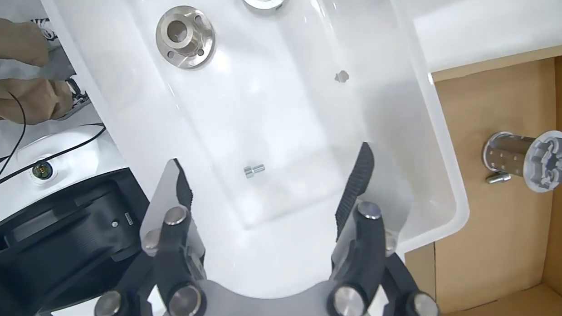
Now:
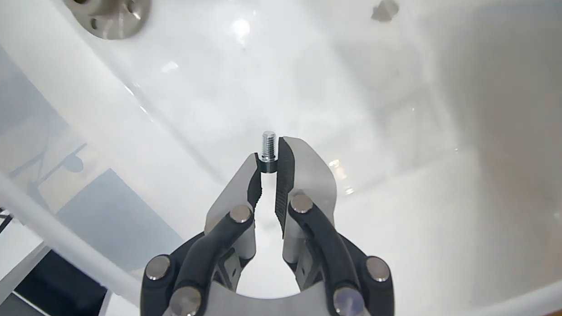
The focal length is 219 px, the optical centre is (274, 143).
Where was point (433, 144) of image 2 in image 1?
hidden
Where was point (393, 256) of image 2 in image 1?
hidden
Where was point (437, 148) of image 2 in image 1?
hidden
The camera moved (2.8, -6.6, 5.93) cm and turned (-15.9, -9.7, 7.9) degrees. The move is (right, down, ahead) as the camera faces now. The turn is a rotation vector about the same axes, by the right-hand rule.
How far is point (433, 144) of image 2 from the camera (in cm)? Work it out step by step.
In image 1: hidden, so can't triangulate
Depth by eye ≈ 14.8 cm
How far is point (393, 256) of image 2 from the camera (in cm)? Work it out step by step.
In image 1: hidden, so can't triangulate
Depth by eye ≈ 20.7 cm
